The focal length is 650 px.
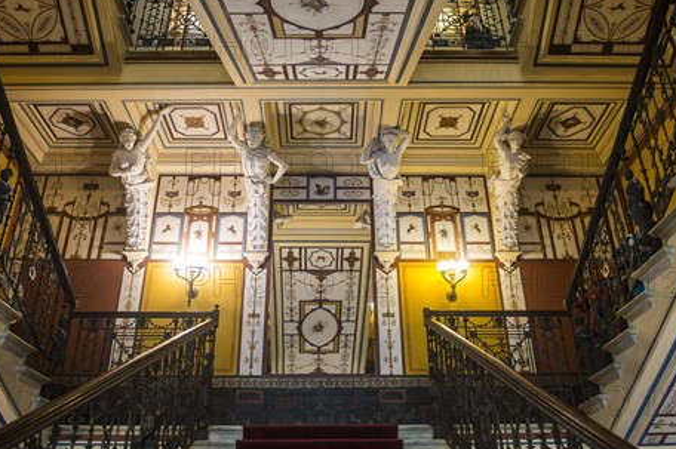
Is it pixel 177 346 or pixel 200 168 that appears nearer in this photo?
pixel 177 346

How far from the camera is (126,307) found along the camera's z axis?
8156 mm

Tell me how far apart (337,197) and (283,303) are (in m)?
4.23

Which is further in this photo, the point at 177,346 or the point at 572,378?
the point at 572,378

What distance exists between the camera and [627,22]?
7.03 metres

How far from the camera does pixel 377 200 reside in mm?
8415

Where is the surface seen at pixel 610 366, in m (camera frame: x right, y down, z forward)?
(1.94, 1.01, 4.68)

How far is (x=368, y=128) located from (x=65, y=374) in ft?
15.8

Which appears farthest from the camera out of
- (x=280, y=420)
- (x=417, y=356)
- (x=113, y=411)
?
(x=417, y=356)

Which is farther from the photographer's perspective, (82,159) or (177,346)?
(82,159)

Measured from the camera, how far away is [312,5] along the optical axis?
5920 mm

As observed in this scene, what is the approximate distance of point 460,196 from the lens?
8.99 metres

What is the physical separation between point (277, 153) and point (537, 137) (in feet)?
11.8

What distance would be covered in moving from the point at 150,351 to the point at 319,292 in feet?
27.8

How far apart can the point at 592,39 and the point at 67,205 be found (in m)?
6.96

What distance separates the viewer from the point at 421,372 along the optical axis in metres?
7.82

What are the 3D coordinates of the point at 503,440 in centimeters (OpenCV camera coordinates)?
(98, 129, 391)

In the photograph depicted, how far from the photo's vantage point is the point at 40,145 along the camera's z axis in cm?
881

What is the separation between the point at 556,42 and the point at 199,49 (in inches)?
162

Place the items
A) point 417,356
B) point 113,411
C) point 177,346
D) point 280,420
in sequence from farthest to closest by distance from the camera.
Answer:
point 417,356
point 280,420
point 177,346
point 113,411

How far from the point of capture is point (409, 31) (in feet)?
20.7

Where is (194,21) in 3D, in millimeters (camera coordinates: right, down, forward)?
(-1824, -2589, 8158)

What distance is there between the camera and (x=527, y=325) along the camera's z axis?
7697 millimetres
